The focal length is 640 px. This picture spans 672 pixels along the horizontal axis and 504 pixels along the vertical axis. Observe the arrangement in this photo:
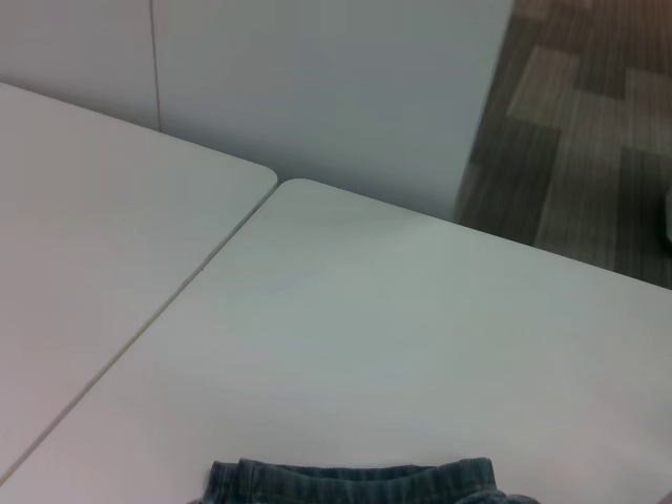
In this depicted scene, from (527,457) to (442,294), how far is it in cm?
18.2

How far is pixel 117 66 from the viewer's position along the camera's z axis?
809mm

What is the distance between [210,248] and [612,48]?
329.4cm

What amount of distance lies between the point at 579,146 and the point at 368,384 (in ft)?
7.297

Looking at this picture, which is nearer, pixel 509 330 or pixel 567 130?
pixel 509 330

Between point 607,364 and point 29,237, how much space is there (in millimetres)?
556

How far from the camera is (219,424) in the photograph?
48.7 centimetres

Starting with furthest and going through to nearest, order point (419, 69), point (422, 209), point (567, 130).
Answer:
point (567, 130) > point (422, 209) > point (419, 69)

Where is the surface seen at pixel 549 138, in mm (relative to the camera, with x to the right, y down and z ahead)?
(860, -457, 2513)

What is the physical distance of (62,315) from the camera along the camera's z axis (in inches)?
21.94

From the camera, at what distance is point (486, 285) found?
645 mm

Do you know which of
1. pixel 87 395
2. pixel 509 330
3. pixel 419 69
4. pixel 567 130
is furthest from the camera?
pixel 567 130

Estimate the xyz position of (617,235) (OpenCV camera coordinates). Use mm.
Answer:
(912, -61, 2039)

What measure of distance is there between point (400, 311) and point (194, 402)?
210mm

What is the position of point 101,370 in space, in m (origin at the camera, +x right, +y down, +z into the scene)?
(-0.182, 0.092, 0.517)

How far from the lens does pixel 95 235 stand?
0.644 metres

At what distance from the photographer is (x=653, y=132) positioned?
2.633 m

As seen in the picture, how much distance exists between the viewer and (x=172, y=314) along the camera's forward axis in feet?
1.876

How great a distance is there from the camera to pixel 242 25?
0.717 m

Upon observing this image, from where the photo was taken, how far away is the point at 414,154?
0.733m

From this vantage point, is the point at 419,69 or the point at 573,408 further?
the point at 419,69

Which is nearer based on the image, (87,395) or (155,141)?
(87,395)

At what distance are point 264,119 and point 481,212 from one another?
4.646 feet
